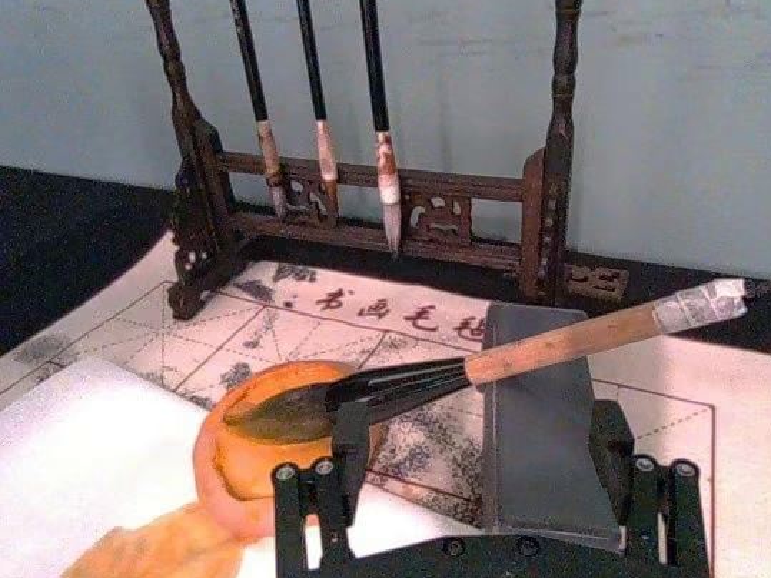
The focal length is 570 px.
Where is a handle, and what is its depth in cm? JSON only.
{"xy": [717, 301], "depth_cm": 20.2}
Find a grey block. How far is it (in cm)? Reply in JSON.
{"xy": [541, 487], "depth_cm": 20.0}
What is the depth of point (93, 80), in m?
0.57
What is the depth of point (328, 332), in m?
0.38
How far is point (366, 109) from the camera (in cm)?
47.2
